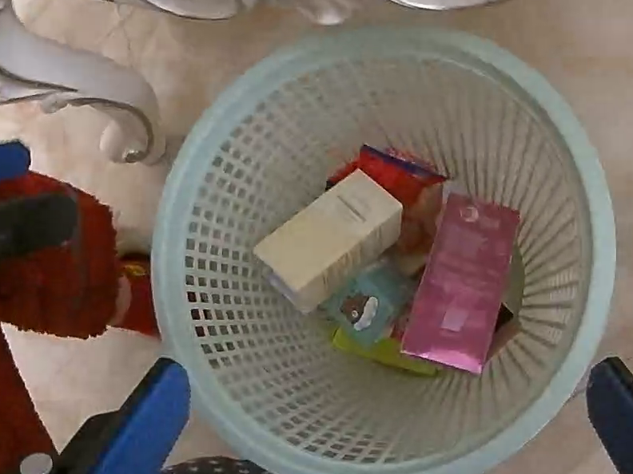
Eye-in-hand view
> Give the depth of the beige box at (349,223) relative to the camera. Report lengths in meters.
Roughly 0.33 meters.
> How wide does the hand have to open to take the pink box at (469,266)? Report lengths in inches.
Something like 2 inches.
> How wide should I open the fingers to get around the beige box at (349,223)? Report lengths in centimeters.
Just about 6 centimeters.
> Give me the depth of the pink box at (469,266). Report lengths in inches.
It's about 13 inches away.
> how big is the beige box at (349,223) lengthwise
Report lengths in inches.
4 inches, roughly.
